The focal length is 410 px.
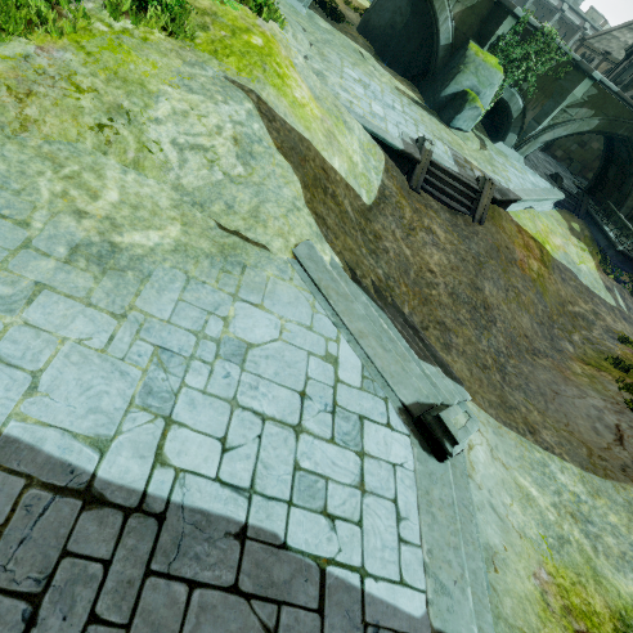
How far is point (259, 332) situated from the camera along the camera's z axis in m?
5.80

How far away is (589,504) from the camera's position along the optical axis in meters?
8.50

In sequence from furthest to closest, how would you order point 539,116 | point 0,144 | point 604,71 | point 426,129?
1. point 604,71
2. point 539,116
3. point 426,129
4. point 0,144

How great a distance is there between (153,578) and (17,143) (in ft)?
19.2

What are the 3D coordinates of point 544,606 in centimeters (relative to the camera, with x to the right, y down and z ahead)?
(328, 420, 620)

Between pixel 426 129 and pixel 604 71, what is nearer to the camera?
pixel 426 129

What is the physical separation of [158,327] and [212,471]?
6.12 ft

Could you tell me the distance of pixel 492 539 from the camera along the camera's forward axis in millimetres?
6642

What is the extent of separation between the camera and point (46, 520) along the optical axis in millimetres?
3304

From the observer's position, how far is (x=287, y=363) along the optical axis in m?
5.73

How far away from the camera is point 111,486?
3695 mm

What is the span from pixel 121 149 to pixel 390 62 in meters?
20.0

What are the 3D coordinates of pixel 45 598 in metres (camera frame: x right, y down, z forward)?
(-2.06, 2.14, 3.02)

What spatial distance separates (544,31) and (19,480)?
84.3 feet

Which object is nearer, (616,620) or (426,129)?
(616,620)

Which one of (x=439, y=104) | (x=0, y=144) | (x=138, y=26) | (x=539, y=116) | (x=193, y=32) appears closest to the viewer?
(x=0, y=144)

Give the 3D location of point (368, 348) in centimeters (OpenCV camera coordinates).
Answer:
(83, 51, 680)

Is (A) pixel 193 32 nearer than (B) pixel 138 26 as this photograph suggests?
No

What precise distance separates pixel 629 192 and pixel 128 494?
30.7 m

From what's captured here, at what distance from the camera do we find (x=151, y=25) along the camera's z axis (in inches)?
315

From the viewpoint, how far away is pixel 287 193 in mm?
7956

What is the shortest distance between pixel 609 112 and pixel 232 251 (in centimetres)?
2484

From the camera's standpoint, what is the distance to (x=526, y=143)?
23.6 m
